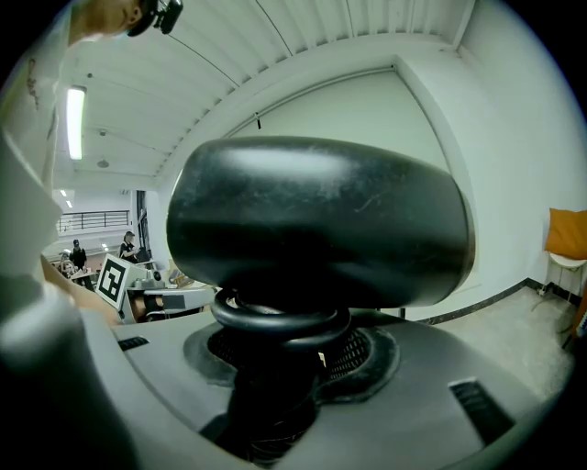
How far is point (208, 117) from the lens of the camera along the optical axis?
146.9 centimetres

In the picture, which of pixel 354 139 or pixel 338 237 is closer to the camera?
pixel 338 237

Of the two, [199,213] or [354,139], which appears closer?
[199,213]

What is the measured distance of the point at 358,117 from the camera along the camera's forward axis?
1052mm

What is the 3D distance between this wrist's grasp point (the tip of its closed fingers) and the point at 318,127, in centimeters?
159.7

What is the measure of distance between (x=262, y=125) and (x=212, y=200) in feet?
6.380

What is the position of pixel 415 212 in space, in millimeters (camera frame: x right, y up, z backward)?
(48, 7, -43)

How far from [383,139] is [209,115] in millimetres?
2200

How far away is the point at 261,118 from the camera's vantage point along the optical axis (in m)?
1.466

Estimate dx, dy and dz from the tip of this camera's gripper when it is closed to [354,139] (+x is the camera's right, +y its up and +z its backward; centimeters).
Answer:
(60.3, 90.9, -99.1)

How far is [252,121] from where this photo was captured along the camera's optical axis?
1.519m

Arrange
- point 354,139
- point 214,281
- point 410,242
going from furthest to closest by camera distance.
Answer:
point 354,139, point 214,281, point 410,242

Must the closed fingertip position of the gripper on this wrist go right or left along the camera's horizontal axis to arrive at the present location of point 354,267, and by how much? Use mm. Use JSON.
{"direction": "right", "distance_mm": 32}

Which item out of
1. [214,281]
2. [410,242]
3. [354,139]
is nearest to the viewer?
[410,242]

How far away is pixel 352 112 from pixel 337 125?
0.220m

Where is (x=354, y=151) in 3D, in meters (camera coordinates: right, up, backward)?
(0.027, 0.033, -0.050)

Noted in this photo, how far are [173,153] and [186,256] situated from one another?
3.058m

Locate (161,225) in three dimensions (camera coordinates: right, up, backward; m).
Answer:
(-2.749, 0.113, -2.342)

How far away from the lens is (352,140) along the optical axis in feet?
3.630

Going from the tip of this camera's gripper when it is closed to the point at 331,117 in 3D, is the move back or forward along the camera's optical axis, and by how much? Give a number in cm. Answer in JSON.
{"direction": "forward", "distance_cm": 104.7}

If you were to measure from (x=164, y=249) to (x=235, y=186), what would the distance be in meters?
3.577

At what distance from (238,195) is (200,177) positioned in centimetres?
2.2

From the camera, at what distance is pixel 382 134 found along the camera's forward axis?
98.6cm

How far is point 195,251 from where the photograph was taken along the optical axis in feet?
0.189

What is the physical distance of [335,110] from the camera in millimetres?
1130

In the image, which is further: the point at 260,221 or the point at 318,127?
the point at 318,127

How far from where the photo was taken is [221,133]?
1652mm
